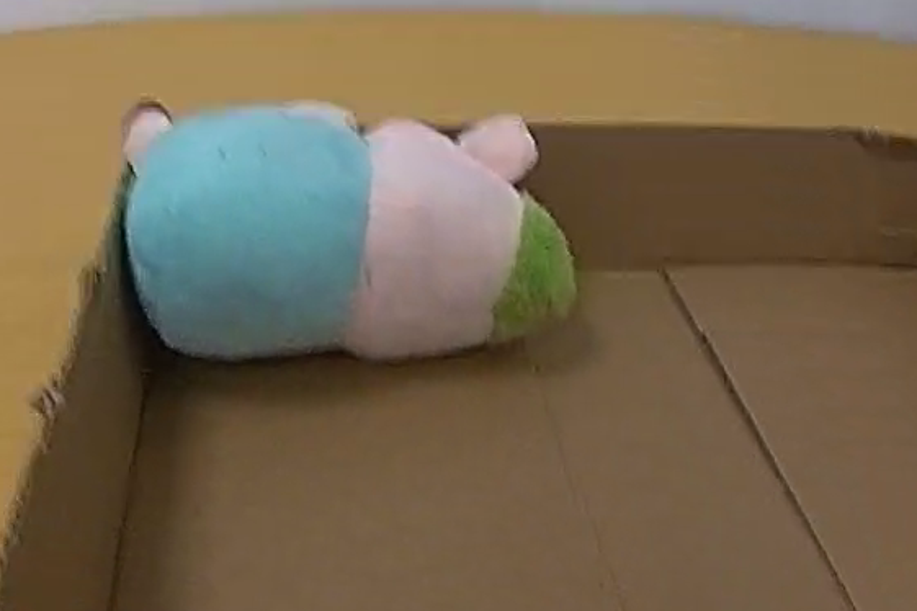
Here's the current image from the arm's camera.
To spot the plush pig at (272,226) near the beginning of an edge-to-edge sweep of the photo, should the sweep begin at the left or right edge?
Answer:
left
To slip past the plush pig without contact, should the gripper travel along the right or left part of the frame?
Answer:
right
